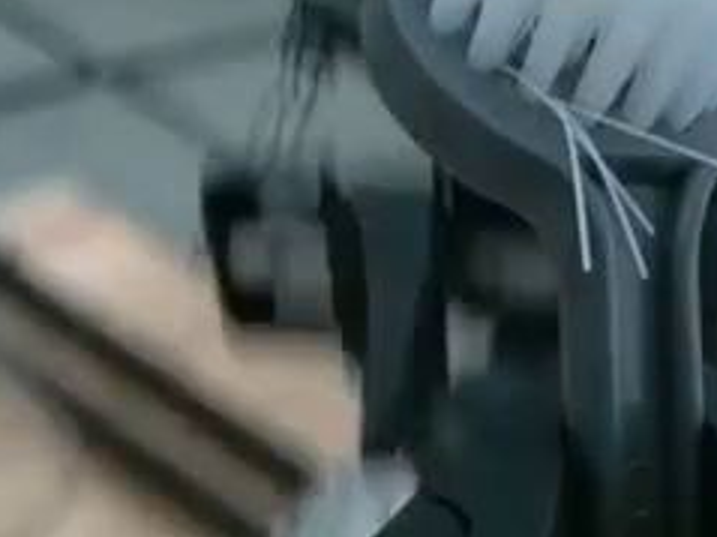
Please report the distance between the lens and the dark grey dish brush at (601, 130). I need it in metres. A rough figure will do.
0.08 m.
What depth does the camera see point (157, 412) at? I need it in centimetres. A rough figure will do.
58 cm.
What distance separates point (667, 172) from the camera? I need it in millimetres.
83 mm.
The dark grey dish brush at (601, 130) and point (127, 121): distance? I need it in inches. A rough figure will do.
102 in.
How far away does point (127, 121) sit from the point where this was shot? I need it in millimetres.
2585 mm.
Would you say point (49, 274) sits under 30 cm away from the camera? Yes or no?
No.
